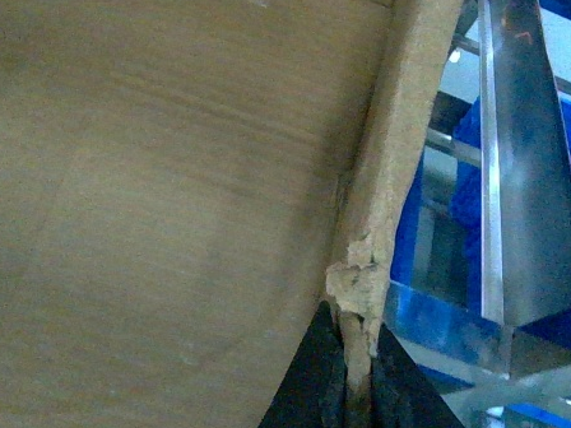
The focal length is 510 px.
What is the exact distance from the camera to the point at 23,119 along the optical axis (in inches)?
10.77

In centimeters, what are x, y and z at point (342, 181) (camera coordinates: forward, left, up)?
(27.0, -3.0, 1.7)

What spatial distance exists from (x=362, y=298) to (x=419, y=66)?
0.176 feet

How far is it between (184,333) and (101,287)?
4.6 centimetres

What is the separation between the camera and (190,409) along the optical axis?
0.24 metres

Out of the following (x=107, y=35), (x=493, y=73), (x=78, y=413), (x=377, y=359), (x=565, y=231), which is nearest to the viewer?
(x=377, y=359)

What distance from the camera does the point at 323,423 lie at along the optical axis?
6.9 cm

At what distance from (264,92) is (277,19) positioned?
0.170ft

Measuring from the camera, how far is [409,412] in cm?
7.1

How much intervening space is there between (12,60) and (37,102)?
0.105 ft

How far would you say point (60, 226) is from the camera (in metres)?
0.26

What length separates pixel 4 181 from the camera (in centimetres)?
26.1

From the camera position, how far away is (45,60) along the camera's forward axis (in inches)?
11.31

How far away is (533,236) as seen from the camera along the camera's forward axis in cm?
41.7

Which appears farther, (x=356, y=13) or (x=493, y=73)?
(x=493, y=73)

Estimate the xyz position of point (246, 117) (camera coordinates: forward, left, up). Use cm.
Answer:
(28.9, 2.2, 5.5)

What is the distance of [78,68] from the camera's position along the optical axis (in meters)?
0.29

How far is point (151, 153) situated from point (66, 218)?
0.05 meters

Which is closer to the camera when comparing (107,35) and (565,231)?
(107,35)

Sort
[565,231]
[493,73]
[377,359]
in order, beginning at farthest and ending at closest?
[493,73] → [565,231] → [377,359]

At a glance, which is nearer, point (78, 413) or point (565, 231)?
point (78, 413)

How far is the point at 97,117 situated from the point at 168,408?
15.6cm

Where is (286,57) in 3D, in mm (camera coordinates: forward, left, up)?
(303, 0, 94)
